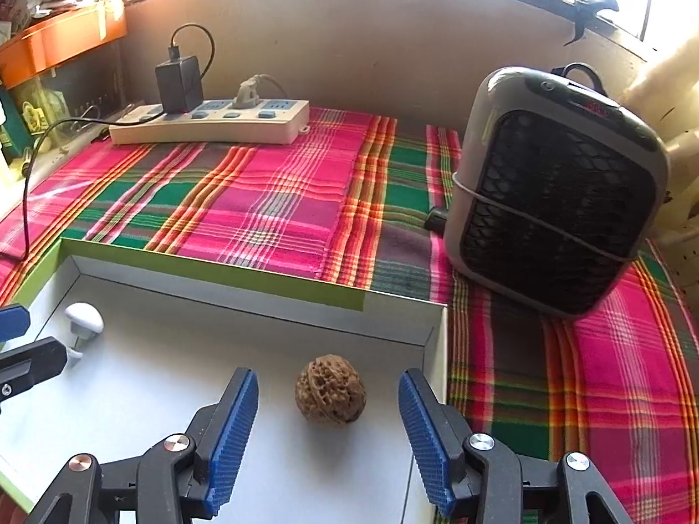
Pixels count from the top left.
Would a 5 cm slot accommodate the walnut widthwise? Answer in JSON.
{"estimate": true}

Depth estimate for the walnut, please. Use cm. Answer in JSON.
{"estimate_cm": 12.9}

